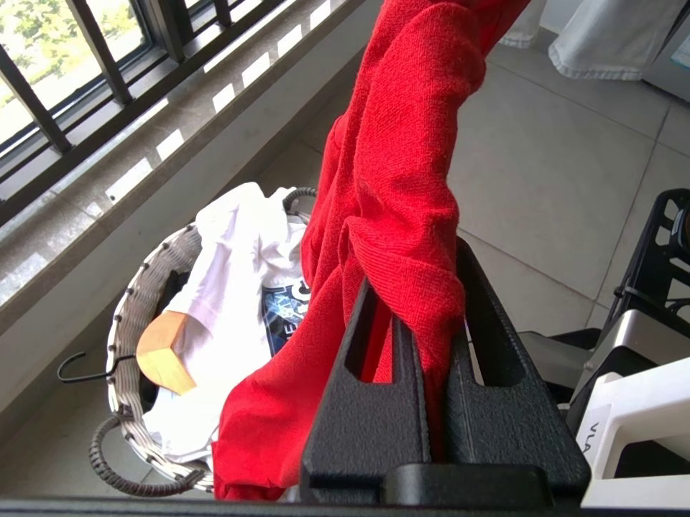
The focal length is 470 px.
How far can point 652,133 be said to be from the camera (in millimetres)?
1331

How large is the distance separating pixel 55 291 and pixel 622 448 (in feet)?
2.691

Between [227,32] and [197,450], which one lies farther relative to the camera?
[227,32]

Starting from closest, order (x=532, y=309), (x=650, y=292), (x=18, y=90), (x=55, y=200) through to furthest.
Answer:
(x=650, y=292), (x=18, y=90), (x=55, y=200), (x=532, y=309)

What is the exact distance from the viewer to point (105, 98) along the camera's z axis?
2.697 ft

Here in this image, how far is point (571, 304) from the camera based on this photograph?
1048 millimetres

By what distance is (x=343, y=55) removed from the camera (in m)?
1.233

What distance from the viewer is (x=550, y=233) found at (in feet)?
3.746

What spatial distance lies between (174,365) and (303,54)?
747 millimetres

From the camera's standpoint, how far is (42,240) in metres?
0.751

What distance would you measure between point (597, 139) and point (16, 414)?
1513 millimetres

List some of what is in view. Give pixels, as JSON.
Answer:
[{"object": "garment", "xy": [392, 180]}]

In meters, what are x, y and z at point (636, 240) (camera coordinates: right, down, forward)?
(0.750, -0.045, 1.143)

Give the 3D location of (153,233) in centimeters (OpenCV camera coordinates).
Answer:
(-36.7, -4.9, 92.8)

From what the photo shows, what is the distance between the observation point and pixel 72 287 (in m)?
0.802

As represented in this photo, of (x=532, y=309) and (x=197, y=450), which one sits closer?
(x=197, y=450)

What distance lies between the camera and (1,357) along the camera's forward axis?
0.750m

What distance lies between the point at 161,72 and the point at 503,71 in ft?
3.337
